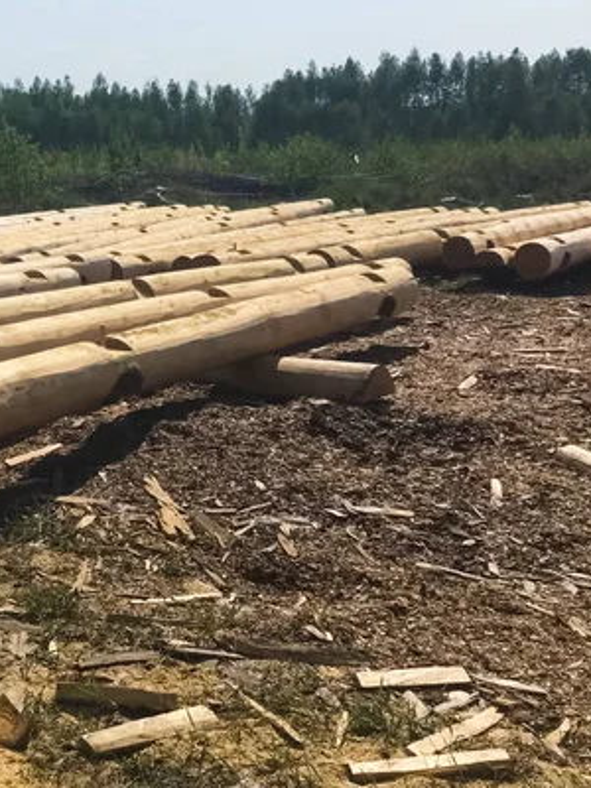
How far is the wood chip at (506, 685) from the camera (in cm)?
383.4
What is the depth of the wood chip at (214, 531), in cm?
525.6
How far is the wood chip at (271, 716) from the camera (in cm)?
355.5
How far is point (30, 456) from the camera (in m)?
6.28
